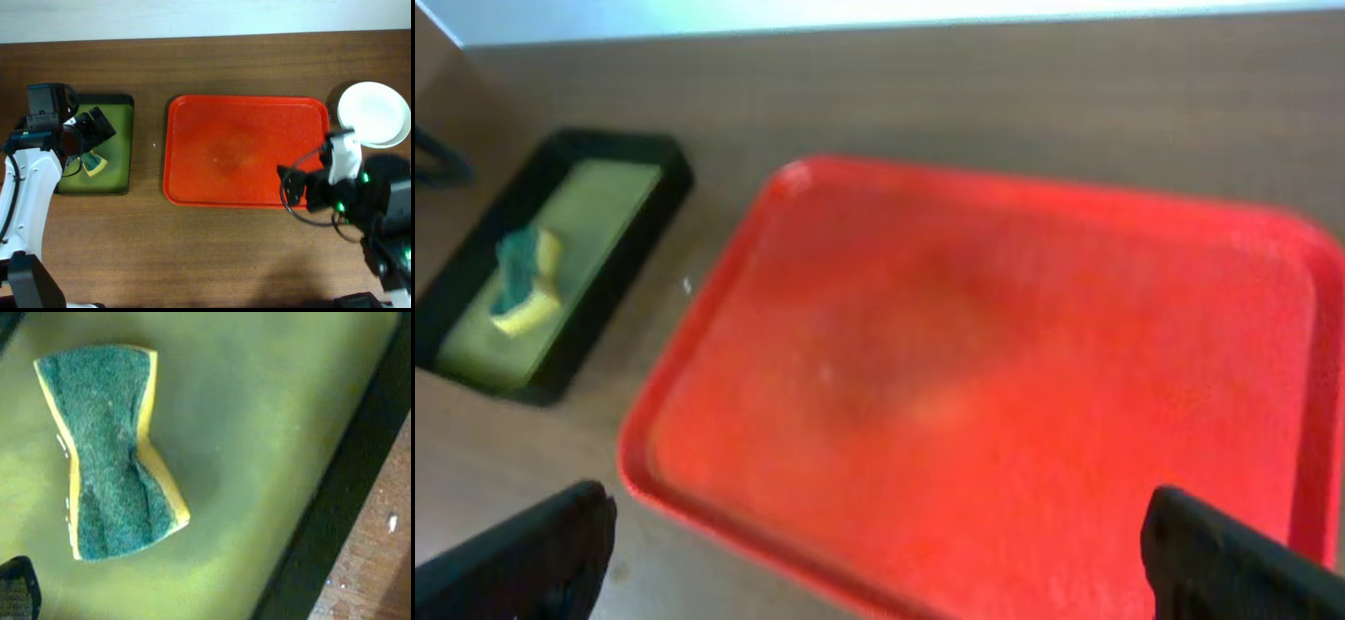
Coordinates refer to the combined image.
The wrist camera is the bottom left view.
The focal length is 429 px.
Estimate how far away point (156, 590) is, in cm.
21.6
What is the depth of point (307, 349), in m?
0.239
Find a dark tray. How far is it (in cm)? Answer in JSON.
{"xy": [369, 440], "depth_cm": 22.3}
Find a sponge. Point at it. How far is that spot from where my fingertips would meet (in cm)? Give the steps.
Where the fingertips would meet: at (248, 579), depth ≈ 9.5 cm
Sponge: at (110, 453), depth ≈ 18.2 cm
Ahead = object depth - fingertip depth = 18.2 - 9.5 = 8.7 cm
Right of the fingertips ≈ -6.0 cm
Down from the fingertips ≈ -2.3 cm
Total distance = √(ahead² + right² + down²) = √(8.7² + (-6.0)² + (-2.3)²) = 10.8 cm
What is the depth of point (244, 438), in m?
0.229
